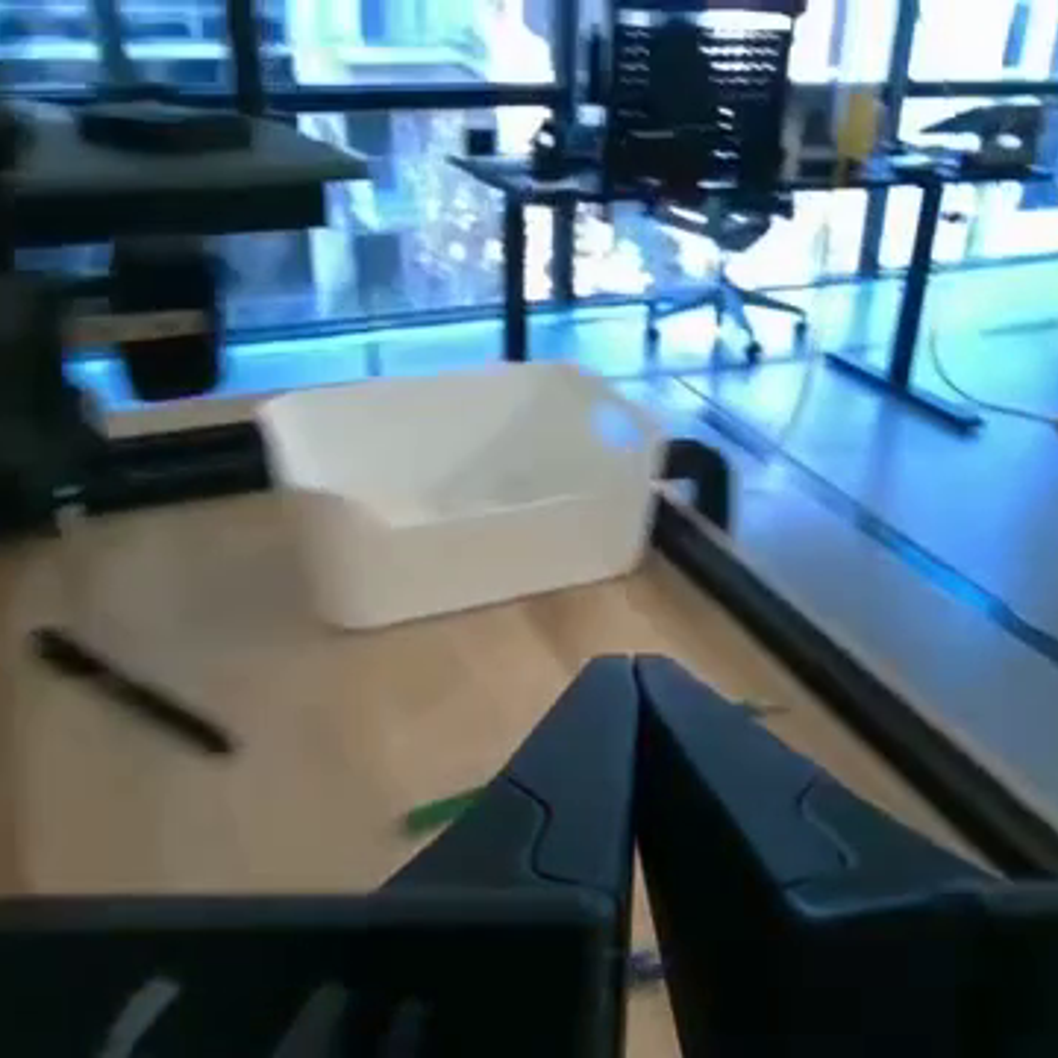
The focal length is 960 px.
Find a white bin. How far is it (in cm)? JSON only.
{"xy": [462, 480], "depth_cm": 62.0}
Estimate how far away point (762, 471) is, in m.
2.622
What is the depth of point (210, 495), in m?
0.597
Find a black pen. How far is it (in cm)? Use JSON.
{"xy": [57, 648], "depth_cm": 44.6}
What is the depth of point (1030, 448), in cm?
274.9
